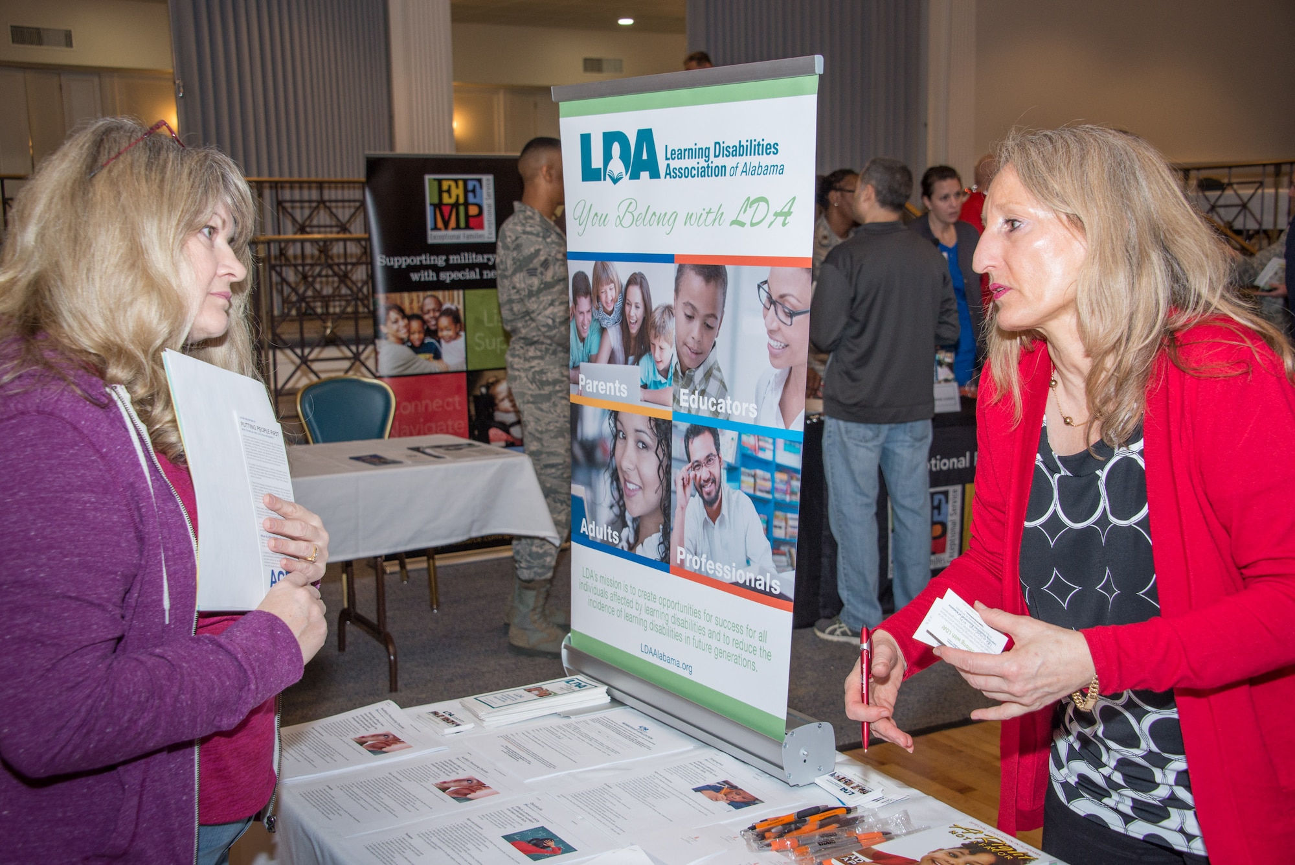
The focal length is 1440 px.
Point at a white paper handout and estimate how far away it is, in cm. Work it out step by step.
Position in the image: (229, 477)
Endpoints: (211, 365), (245, 609)
Size in pixels = sqrt((245 - 211)^2 + (609 - 365)^2) = 246 px
Actual size: about 25.8 cm
Depth = focal length * actual size / size in pixels = 1440 * 25.8 / 246 = 151.0 cm
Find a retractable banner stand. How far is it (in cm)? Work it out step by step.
Position in the image: (689, 378)
Endpoints: (689, 72), (694, 726)
Size in pixels = sqrt((694 - 689)^2 + (726 - 72)^2) = 654 px
Actual size: about 88.5 cm
Depth = focal length * actual size / size in pixels = 1440 * 88.5 / 654 = 194.9 cm
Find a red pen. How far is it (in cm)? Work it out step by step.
Position in the image: (864, 674)
Endpoints: (864, 626), (864, 753)
Size in pixels = 753 - 626 = 127 px
Actual size: about 14.6 cm
Depth = focal length * actual size / size in pixels = 1440 * 14.6 / 127 = 165.5 cm
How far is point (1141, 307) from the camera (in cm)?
158.1
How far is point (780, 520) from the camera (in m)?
1.867
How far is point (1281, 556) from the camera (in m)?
1.464
